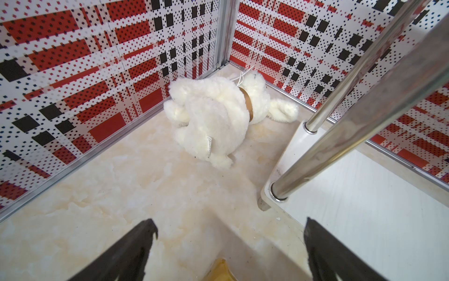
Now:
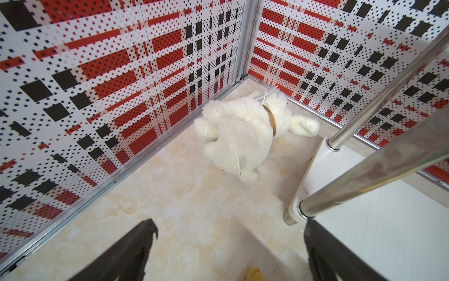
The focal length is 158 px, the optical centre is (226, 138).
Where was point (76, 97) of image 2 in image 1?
[2, 65]
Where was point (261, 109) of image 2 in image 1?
[235, 90]
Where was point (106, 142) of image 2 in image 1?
[56, 126]
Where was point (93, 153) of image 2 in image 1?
[40, 138]
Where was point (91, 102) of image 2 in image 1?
[27, 73]
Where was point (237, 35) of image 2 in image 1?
[216, 15]
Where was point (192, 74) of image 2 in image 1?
[164, 54]
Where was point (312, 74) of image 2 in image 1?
[293, 60]
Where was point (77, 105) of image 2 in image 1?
[5, 75]
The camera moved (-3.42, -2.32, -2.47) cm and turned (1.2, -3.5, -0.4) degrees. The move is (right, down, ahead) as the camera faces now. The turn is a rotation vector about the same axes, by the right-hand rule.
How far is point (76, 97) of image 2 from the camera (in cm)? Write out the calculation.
Match in image 1: (2, 65)
Lens distortion: small, but non-square pixels can throw off triangulation
Depth by eye: about 22.7 cm
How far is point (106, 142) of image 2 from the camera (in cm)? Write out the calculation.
Match in image 1: (56, 126)
Lens distortion: small
Without the rotation = (56, 126) rotated by (-1.2, 3.5, 0.4) degrees = (76, 129)
Shift in x = 76 - 106 = -30 px
Pixels from centre = 76 - 226 = -150 px
Depth = (focal length * move right - pixels from centre * move ahead) / shift = (158 * (-3.42) - (-150) * (-2.47)) / (-30) = (-540.36 - 370.5) / (-30) = -910.86 / (-30) = 30.4 cm
